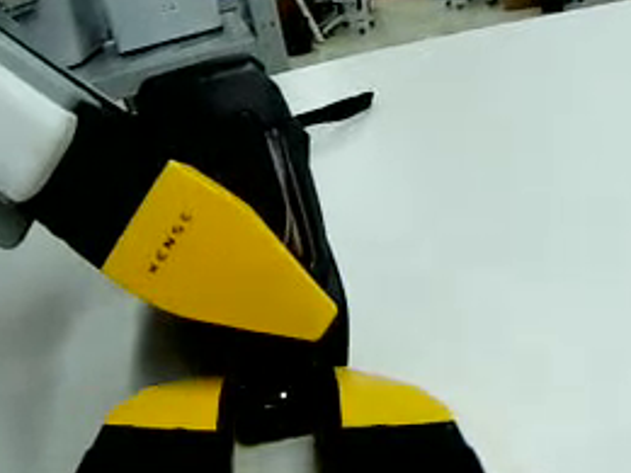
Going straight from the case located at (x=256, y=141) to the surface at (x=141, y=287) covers five centimetres.
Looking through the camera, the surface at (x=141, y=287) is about nine centimetres away.
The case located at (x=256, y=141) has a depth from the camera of twelve centimetres.
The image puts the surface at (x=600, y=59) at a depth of thirty-three centimetres.
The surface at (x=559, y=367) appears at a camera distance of thirteen centimetres.
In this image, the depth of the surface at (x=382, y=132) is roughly twenty-nine centimetres.
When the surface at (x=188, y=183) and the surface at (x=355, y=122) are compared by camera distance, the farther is the surface at (x=355, y=122).
